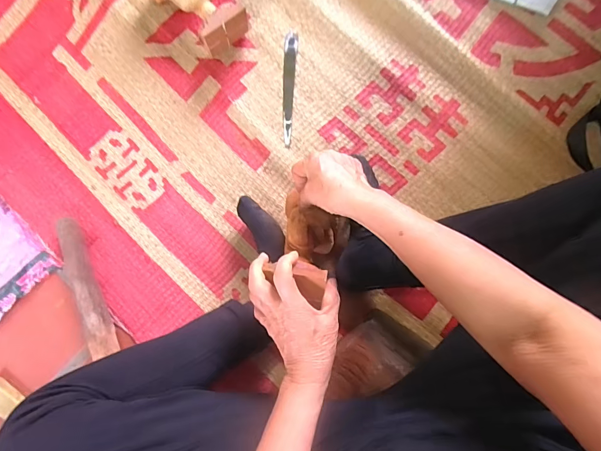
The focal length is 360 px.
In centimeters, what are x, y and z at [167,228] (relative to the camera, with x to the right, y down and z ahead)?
(-22.7, 0.5, 60.6)

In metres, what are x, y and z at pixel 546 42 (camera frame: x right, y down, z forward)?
(0.393, -0.291, 0.567)

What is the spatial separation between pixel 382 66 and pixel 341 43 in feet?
0.26

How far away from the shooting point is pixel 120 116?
611 mm

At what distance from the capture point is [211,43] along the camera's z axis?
558 millimetres

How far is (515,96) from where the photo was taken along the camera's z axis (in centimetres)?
56.9

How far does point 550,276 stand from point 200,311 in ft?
1.64

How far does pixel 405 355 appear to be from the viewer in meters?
0.52

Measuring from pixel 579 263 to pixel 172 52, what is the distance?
645 millimetres

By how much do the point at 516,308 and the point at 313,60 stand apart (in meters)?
0.49

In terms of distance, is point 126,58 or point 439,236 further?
point 126,58

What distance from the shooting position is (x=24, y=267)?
600 mm

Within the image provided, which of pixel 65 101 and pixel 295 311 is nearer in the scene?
pixel 295 311

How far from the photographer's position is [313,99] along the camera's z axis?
600mm

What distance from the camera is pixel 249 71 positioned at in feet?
1.99

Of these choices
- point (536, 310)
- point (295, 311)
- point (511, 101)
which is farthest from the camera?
point (511, 101)

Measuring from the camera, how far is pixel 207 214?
60.7 centimetres

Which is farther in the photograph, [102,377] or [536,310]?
[102,377]

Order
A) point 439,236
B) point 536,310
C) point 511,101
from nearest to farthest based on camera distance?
point 536,310 < point 439,236 < point 511,101

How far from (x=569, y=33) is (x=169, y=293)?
77.4 centimetres

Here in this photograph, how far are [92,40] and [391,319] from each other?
2.265 feet

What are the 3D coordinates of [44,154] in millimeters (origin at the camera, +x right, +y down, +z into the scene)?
(-437, -121, 607)

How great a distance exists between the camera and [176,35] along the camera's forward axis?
0.60 meters
